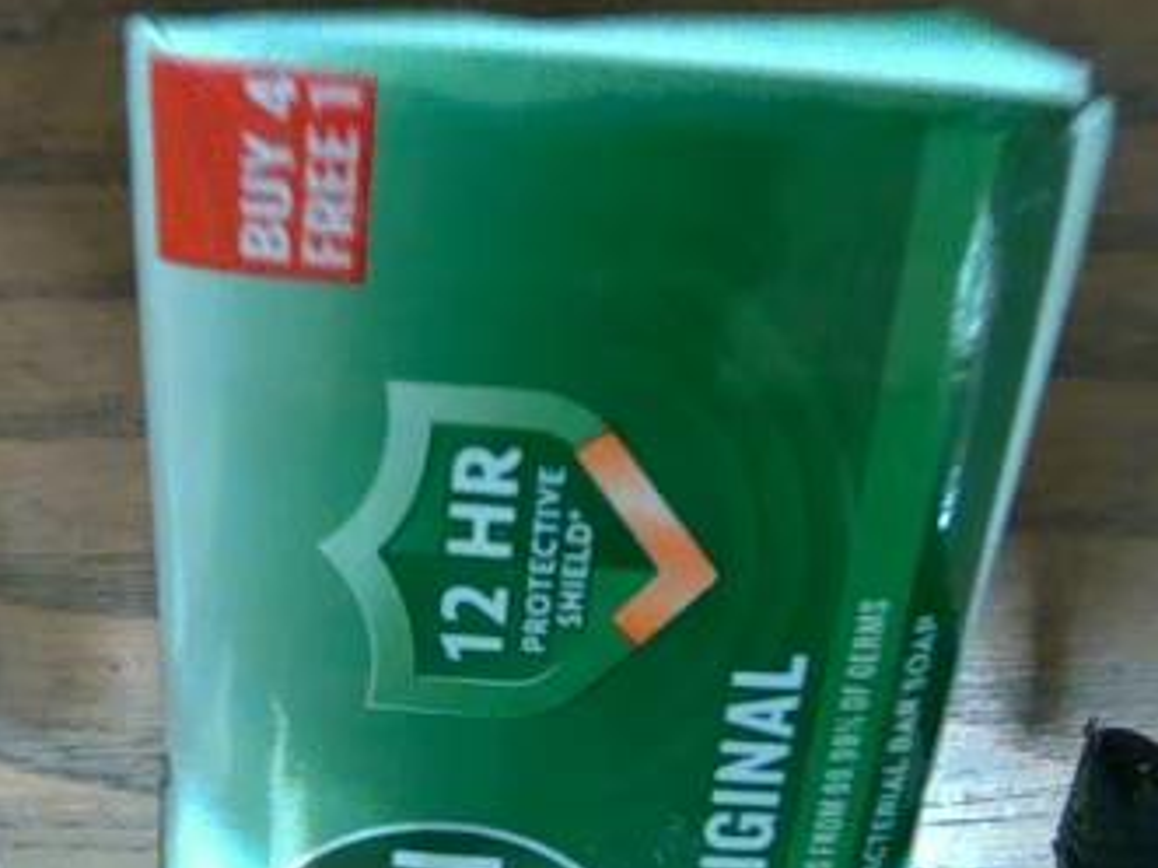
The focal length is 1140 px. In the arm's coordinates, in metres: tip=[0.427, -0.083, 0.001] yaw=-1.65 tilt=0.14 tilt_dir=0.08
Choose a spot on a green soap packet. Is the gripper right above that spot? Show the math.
Green soap packet: pixel (610, 285)
Going straight down, the gripper lands at: (487, 799)
Offset right in the picture ~ 0.007 m
Offset up in the picture ~ 0.049 m
Picture right, in the arm's axes = (cos(yaw), sin(yaw)) = (cos(-1.65), sin(-1.65)) = (-0.079, -0.997)
Picture up, in the arm's axes = (-sin(yaw), cos(yaw)) = (0.997, -0.079)
Move = offset right * picture right + offset up * picture up = 0.007 * (-0.079, -0.997) + 0.049 * (0.997, -0.079) = (0.048, -0.011) m
Goal = tip + move = (0.427, -0.083) + (0.048, -0.011) = (0.475, -0.094) m
Distance to move = sqrt(0.048**2 + (-0.011)**2) = 0.049 m
Lined up (within 0.02 m)? 0.049 >= 0.02, so no
